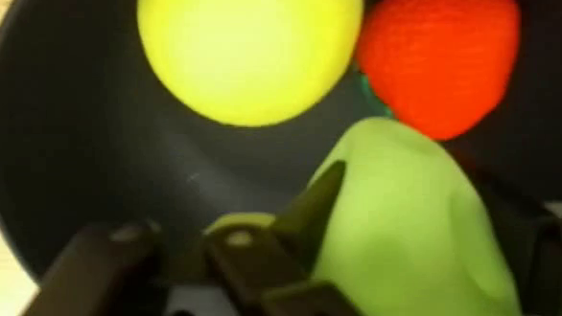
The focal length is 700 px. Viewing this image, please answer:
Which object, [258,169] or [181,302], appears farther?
[258,169]

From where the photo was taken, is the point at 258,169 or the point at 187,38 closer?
the point at 187,38

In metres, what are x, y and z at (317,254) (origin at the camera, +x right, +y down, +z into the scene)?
(0.007, 0.018, 0.128)

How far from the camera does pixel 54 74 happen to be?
205 mm

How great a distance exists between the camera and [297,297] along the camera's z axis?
0.313 feet

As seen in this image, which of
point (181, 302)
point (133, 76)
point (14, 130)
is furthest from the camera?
point (133, 76)

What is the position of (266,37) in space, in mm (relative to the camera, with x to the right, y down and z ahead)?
(-3, -29, 169)

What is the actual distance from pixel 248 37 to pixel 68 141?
0.083m

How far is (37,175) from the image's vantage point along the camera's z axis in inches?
8.30

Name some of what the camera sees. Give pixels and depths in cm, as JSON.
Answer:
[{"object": "light green pepper", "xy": [411, 249], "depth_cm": 12.1}, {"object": "yellow round fruit", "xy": [250, 11], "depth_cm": 16.7}, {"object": "small red fruit", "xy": [442, 57], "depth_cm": 19.0}]

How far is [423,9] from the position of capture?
0.191 meters

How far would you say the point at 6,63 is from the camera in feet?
0.574

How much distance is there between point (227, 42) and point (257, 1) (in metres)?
0.012

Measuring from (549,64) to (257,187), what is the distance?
0.365ft

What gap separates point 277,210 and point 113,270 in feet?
0.516

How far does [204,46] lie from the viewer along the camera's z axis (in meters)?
0.170

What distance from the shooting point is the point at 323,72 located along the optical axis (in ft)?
0.600

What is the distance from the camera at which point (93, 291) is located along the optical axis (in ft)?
0.342
